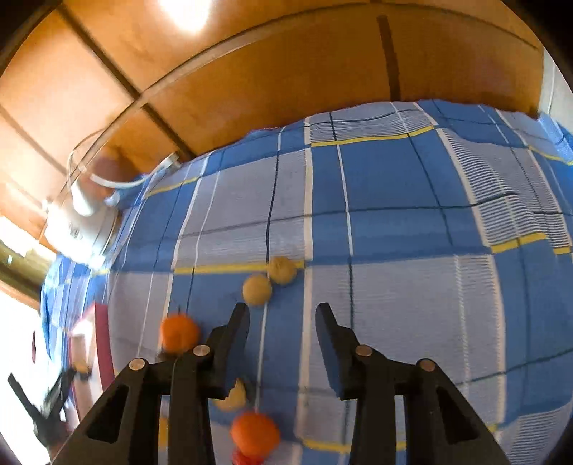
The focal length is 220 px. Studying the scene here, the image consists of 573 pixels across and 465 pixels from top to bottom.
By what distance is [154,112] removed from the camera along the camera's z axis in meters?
0.285

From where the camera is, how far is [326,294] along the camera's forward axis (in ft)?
0.579

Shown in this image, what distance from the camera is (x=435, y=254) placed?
0.501 feet

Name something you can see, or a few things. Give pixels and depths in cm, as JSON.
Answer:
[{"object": "blue plaid cloth", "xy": [412, 228], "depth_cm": 16.9}]

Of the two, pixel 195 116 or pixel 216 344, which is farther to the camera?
pixel 195 116

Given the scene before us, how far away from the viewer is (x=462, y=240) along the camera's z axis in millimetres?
146

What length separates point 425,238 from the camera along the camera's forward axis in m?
0.161

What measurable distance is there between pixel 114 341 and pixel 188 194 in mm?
247

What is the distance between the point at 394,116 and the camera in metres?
0.226

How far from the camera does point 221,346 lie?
80 millimetres

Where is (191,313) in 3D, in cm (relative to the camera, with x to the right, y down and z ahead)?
(-9.9, 7.0, 21.9)

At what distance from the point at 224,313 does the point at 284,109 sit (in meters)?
0.304

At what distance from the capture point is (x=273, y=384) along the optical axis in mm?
159

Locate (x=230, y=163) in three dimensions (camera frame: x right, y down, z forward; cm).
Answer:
(-7.7, -12.8, 30.2)

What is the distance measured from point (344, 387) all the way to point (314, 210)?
172 millimetres

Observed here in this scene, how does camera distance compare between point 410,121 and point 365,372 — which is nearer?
point 365,372

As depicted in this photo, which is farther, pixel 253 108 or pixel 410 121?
pixel 253 108

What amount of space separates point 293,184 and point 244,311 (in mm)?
169
